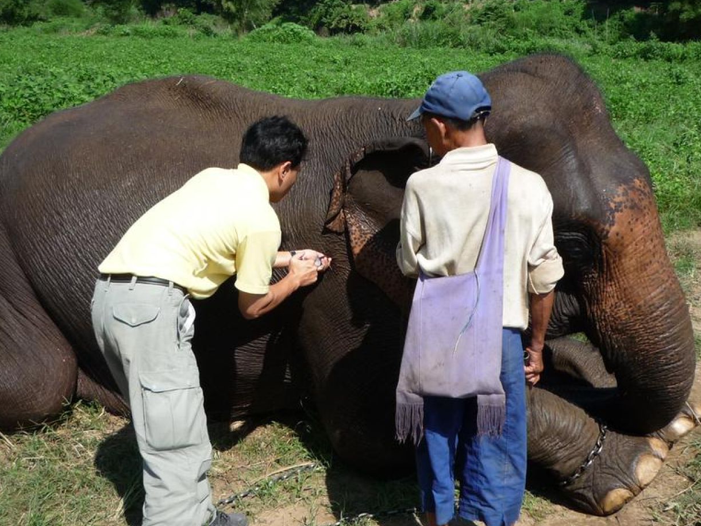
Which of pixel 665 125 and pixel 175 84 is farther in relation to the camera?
pixel 665 125

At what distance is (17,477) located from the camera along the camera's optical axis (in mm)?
3596

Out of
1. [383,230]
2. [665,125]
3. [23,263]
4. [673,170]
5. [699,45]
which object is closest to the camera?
[383,230]

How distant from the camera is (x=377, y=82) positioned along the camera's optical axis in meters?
16.1

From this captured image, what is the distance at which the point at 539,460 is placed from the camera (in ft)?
11.0

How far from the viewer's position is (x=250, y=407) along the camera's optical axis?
13.2 feet

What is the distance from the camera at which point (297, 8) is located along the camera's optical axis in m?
67.8

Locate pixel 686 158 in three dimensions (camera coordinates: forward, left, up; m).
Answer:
(8.77, -3.80, 1.18)

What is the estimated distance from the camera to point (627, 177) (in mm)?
3074

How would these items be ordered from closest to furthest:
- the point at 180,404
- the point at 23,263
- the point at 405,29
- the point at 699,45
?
the point at 180,404, the point at 23,263, the point at 699,45, the point at 405,29

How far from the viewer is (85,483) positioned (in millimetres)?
3621

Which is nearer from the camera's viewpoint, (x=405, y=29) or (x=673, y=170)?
(x=673, y=170)

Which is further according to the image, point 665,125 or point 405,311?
point 665,125

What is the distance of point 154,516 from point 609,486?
1.89 metres

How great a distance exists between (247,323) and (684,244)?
15.8 feet

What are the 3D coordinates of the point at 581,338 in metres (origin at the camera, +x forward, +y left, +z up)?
(5.03, -1.49, -0.49)

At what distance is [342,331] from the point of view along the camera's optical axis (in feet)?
11.4

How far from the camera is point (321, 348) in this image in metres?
3.54

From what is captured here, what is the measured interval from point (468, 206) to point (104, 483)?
225 centimetres

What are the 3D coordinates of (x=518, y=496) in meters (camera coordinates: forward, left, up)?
(2.85, -0.61, -0.85)

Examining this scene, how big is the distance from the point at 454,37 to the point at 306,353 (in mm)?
33886

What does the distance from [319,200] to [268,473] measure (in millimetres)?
1339

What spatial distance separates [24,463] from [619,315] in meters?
2.80
